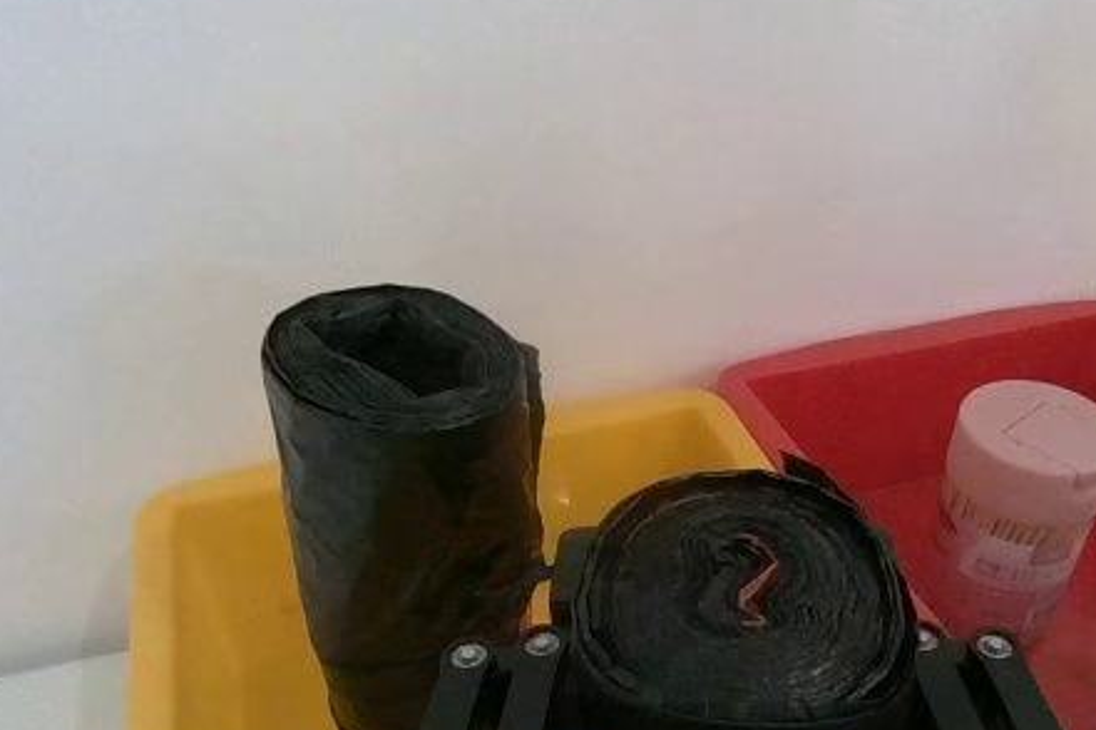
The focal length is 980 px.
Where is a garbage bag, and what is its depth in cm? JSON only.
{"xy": [403, 398], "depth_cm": 17.7}
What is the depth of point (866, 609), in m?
0.150
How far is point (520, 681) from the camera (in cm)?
14.6
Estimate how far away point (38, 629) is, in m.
0.320
